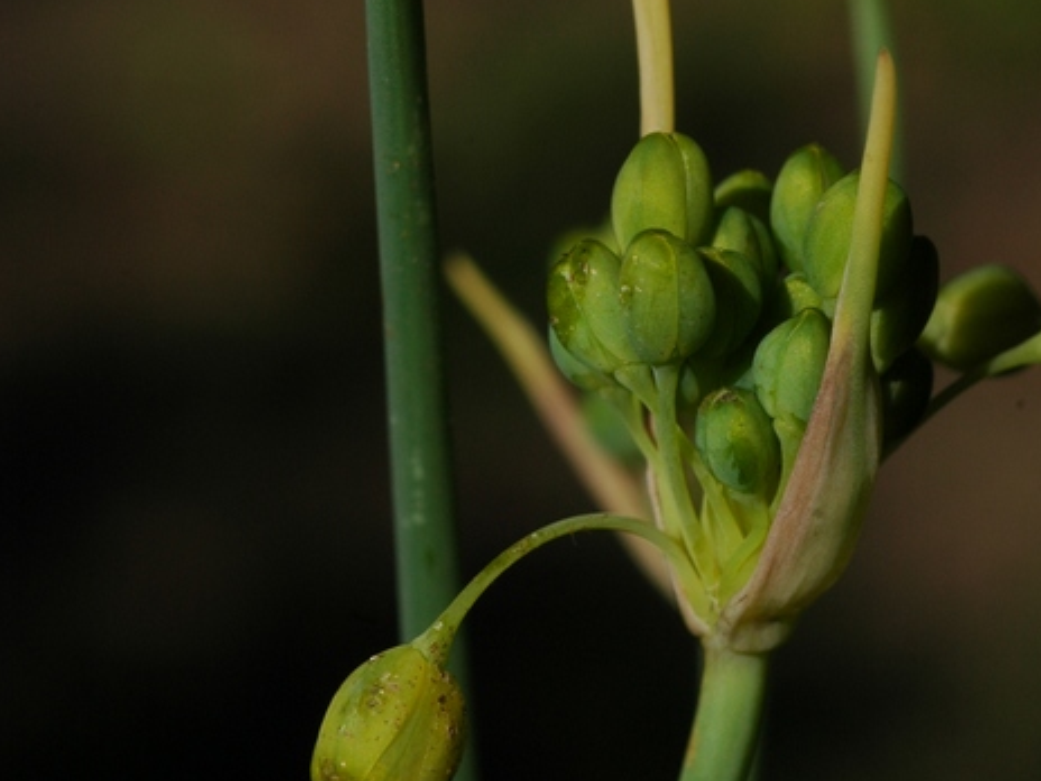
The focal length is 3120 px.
nearer to lens (the green stem near <528, 546> / the narrow green leaf near <871, 39>):
green stem
the umbel of buds near <754, 360> observed depth (inches):
4
distance from camera to the green seed pod near <391, 737> (inches):
3
